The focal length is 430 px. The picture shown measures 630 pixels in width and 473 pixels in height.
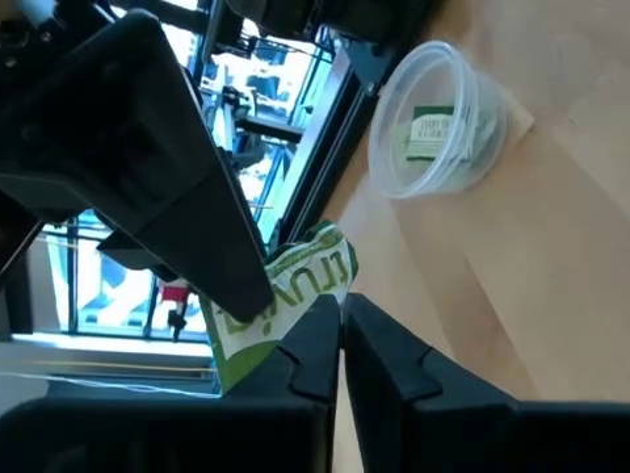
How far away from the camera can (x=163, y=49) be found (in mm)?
114

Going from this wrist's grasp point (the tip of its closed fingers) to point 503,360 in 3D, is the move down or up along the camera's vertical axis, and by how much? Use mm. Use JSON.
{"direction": "down", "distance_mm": 55}

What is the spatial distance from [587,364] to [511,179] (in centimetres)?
11.7

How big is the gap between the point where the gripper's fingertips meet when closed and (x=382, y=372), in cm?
3.8

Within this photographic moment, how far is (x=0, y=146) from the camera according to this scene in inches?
4.06

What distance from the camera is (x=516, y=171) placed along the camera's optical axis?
0.270 m

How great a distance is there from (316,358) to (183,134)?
7.7 cm

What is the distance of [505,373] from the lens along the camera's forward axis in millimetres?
255

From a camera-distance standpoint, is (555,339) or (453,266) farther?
(453,266)

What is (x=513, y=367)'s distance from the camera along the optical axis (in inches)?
9.88

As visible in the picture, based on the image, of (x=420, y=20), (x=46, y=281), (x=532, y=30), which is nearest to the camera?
(x=532, y=30)

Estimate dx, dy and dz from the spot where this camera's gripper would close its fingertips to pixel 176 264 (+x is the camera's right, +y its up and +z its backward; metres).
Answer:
(-0.043, 0.013, -0.004)

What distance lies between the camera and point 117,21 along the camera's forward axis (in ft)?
0.357

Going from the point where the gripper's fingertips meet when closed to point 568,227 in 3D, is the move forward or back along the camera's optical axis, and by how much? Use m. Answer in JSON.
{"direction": "forward", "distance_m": 0.121}

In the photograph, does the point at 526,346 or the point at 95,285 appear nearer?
the point at 526,346

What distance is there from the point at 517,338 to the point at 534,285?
3.3cm

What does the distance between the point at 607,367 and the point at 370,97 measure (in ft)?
1.055

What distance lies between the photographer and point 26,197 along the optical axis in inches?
4.71

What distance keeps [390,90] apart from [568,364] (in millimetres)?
220

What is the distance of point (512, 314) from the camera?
0.844 ft

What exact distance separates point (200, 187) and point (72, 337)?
16.186 ft

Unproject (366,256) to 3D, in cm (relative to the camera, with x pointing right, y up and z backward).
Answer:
(5.2, -2.1, -43.4)

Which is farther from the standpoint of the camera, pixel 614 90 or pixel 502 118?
pixel 502 118

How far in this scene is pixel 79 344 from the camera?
422.4 centimetres

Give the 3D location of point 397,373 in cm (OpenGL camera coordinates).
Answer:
(1.3, -2.1, -6.7)

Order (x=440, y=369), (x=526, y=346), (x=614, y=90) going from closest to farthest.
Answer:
1. (x=440, y=369)
2. (x=614, y=90)
3. (x=526, y=346)

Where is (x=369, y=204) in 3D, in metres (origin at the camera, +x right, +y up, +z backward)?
(0.056, 0.033, -0.443)
